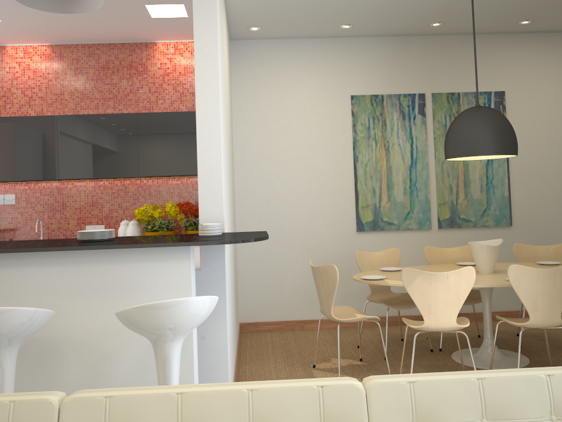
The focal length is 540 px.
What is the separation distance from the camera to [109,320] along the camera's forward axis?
2.80 meters

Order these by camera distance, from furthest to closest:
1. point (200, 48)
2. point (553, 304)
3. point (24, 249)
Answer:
point (553, 304) → point (200, 48) → point (24, 249)

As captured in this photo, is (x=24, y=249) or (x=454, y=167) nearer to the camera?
(x=24, y=249)

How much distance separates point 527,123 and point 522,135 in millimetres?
135

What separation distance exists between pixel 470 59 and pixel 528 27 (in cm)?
68

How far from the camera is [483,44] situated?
6.05 meters

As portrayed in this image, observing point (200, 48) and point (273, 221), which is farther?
point (273, 221)

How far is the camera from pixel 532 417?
1.45 metres

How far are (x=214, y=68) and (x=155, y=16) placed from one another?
81.5 inches

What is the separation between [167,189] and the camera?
5888 mm

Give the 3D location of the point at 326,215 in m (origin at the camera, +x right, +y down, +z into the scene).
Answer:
(0.49, 0.05, 5.99)

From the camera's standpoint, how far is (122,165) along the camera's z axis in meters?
5.51

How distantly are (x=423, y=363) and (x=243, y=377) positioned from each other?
1509 millimetres

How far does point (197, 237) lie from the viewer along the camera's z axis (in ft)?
10.1

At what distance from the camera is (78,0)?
4.90 metres

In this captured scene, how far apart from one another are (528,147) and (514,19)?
1.42 metres

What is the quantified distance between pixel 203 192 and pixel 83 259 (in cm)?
91

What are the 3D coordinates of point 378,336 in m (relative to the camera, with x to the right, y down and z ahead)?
(0.98, 1.26, 5.59)

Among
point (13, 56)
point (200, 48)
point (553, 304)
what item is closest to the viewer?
point (200, 48)

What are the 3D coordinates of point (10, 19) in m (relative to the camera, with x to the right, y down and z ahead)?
(-2.56, -1.80, 5.00)

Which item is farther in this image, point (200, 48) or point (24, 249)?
point (200, 48)

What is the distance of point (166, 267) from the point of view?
9.23ft

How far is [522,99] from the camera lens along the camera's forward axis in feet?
20.0
